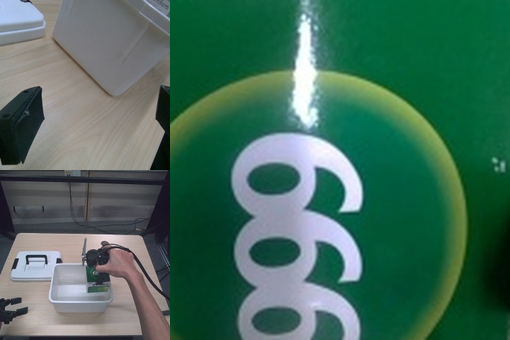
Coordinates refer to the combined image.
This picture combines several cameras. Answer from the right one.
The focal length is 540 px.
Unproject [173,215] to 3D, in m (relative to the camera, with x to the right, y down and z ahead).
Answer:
(-0.025, 0.007, 0.077)

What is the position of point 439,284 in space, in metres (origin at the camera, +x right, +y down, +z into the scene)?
(0.015, 0.018, 0.088)

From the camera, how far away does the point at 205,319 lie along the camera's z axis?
0.082m

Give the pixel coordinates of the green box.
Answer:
[296,222]

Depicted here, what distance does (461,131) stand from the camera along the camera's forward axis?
0.276 feet

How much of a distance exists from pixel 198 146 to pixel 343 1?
0.095ft

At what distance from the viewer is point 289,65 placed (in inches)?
2.97

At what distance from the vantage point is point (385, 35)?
7.8 centimetres

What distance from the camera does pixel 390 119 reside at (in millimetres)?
80

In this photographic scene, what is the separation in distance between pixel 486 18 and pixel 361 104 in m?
0.022

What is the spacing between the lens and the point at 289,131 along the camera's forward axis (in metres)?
0.077

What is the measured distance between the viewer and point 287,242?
80 mm

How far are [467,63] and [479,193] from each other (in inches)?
0.79

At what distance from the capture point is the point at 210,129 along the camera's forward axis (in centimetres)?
7.5
